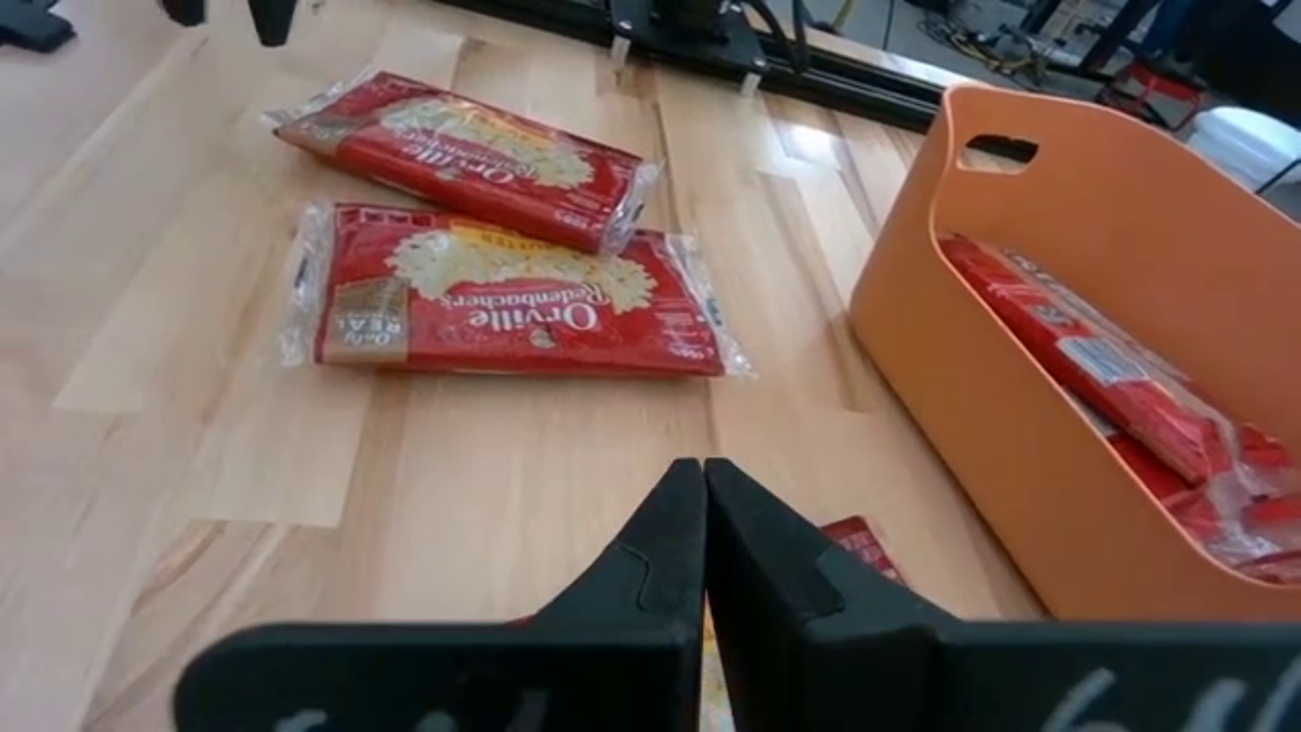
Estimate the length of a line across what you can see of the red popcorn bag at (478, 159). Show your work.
True span ~ 16.8 cm
Edges: (308, 102), (637, 214)
Span in the image = sqrt((637 - 308)**2 + (214 - 102)**2) = 348 px
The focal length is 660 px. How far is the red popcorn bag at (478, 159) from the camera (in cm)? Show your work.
Distance = focal length * true span / span in the image = 660 * 16.8 / 348 = 31.9 cm
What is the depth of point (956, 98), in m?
0.30
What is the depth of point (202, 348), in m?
0.23
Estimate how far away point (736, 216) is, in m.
0.39
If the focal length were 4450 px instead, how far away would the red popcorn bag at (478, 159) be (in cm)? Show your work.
Distance = focal length * true span / span in the image = 4450 * 16.8 / 348 = 214.8 cm
